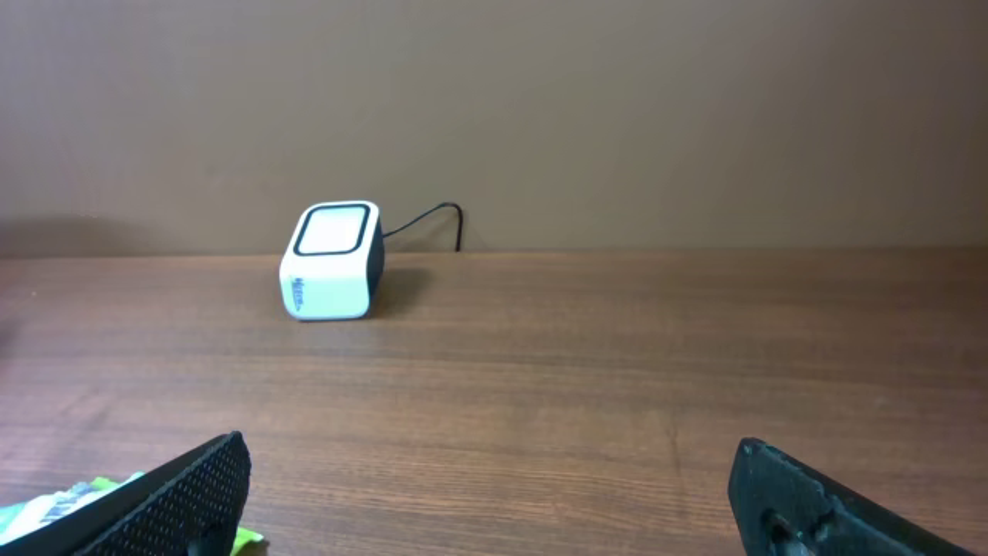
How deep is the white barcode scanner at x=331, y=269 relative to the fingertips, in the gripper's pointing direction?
37.1 centimetres
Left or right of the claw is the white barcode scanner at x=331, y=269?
left
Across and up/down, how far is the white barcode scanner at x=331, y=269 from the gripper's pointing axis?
15.6 centimetres left and 12.4 centimetres down
